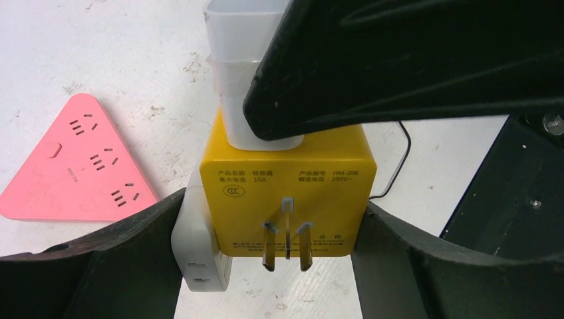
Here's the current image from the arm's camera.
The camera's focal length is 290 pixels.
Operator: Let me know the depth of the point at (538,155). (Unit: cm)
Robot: 35.5 cm.
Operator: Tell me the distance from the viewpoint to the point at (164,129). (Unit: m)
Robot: 0.324 m.
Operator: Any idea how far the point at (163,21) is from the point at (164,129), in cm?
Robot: 13.4 cm.
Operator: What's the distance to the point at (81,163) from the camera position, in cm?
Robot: 27.6 cm.
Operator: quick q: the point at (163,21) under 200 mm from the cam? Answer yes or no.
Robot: No.
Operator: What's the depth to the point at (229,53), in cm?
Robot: 7.1 cm.
